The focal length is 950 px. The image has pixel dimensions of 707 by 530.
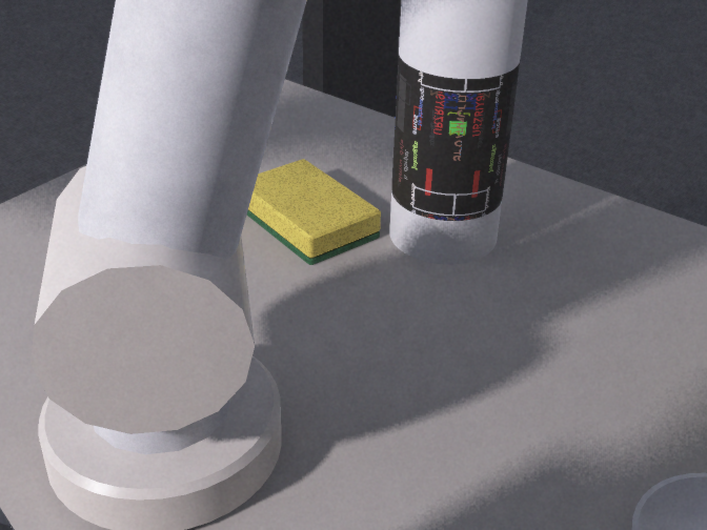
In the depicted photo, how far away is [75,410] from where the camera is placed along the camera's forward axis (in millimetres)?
472

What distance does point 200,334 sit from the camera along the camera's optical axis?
458 mm

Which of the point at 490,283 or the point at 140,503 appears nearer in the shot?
the point at 140,503

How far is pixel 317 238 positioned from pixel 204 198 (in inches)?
11.30

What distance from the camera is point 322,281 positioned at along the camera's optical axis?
71.7cm

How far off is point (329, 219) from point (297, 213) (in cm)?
2.7

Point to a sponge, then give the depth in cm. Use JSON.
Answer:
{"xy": [311, 211], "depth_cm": 74.9}

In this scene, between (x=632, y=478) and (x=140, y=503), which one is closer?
(x=140, y=503)

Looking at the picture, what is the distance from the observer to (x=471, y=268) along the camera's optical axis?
2.413 ft

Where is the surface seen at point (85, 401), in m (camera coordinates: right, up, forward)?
(-0.132, -0.067, 0.470)

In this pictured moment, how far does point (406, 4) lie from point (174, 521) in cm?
37.0

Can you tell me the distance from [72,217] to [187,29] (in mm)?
138

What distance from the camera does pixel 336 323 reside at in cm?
67.5

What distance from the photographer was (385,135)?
92.0cm

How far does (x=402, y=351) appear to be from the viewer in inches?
25.63

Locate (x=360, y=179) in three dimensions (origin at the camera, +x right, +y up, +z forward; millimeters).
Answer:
(6, 77, 847)

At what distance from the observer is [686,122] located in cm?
278.0

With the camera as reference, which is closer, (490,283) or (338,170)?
(490,283)
